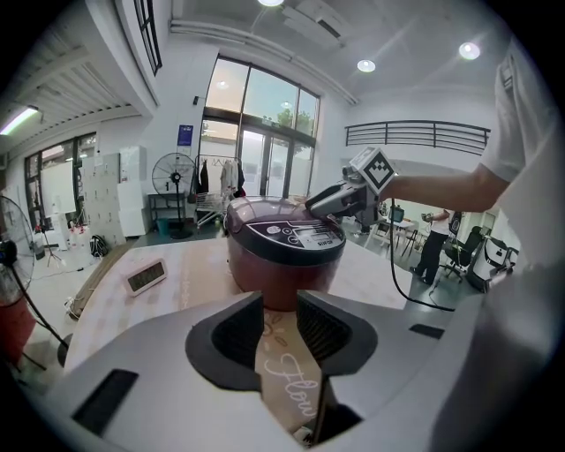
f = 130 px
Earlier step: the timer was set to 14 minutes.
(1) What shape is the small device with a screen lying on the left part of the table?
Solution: It is rectangular with rounded corners.
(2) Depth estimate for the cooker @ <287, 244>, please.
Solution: 0.19 meters.
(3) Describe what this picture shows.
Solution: A wide-angle gripper view shows a dark red cooker on a table, with a person's arm holding another gripper against it in a bright, high-ceilinged room with large windows and fans.
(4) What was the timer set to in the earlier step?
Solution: The timer was set to 14 minutes.
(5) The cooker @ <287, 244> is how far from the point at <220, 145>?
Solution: 3.59 meters.
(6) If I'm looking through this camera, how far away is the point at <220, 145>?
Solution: 2.79 meters.
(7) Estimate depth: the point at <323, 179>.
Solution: 4.58 meters.
